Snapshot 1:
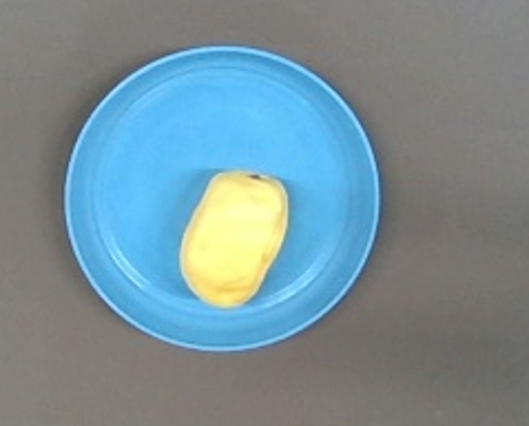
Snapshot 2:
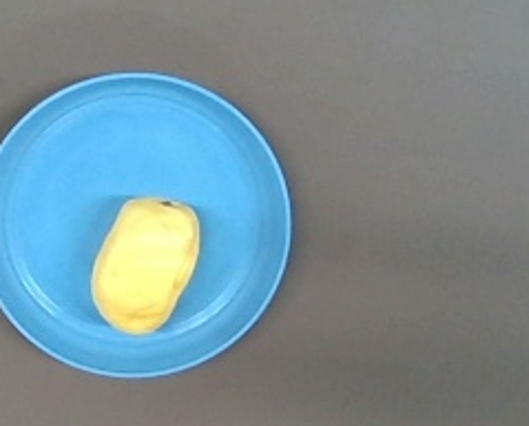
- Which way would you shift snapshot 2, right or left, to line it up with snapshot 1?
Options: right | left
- right
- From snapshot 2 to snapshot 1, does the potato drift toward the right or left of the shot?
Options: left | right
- right
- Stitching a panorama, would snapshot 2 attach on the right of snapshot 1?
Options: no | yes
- yes
